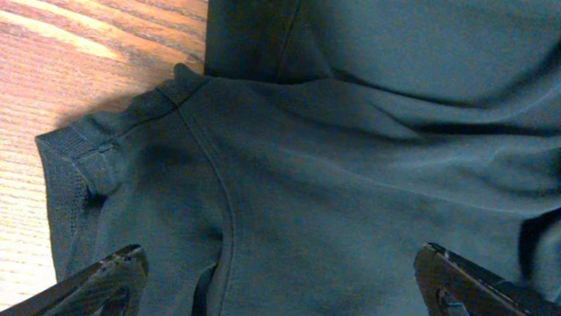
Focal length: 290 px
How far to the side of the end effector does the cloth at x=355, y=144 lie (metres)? right 0.052
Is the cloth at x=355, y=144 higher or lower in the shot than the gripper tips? higher
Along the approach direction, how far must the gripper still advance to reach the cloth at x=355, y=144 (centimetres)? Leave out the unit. 11.5
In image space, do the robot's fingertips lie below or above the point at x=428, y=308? above
